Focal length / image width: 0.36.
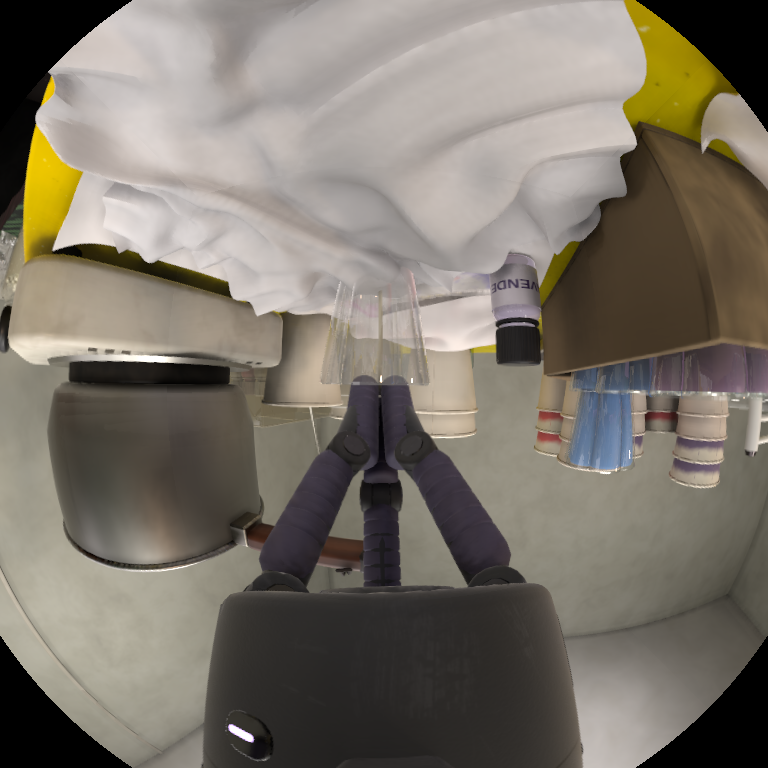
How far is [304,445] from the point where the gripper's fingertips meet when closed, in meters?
1.520

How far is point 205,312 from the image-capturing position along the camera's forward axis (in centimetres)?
12.6

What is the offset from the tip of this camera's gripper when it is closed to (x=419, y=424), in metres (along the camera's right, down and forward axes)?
(0.015, 0.005, -0.026)

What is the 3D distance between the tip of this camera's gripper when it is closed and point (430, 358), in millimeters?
126

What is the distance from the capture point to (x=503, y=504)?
1298mm

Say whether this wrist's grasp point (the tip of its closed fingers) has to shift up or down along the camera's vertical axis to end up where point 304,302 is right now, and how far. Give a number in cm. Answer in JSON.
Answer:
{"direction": "up", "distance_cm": 5.3}

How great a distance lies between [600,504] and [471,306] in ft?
5.314

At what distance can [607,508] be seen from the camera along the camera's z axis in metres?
1.069

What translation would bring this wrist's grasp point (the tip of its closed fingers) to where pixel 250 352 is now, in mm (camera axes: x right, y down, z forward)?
(-83, -30, 31)

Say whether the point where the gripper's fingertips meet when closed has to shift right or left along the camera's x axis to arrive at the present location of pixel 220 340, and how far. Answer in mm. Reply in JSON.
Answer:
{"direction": "left", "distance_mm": 91}

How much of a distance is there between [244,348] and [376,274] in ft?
0.325

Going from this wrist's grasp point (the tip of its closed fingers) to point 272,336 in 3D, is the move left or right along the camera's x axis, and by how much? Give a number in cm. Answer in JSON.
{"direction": "left", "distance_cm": 7.5}

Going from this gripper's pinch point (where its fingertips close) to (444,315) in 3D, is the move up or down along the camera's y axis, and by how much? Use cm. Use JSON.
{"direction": "up", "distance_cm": 5.6}

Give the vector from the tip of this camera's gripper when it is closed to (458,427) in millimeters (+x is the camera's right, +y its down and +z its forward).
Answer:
(68, 28, 106)

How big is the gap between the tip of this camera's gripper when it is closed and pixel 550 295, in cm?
12.8

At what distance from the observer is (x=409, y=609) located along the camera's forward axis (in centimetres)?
2.8

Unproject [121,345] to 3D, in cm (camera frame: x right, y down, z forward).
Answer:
(-11.6, -1.7, 8.2)

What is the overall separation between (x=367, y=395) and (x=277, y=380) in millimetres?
122

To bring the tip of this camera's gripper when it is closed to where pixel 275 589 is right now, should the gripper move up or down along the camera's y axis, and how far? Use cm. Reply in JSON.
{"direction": "down", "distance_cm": 3.1}

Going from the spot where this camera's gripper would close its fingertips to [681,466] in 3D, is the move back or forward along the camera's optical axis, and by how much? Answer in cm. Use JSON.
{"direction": "forward", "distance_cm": 3.9}
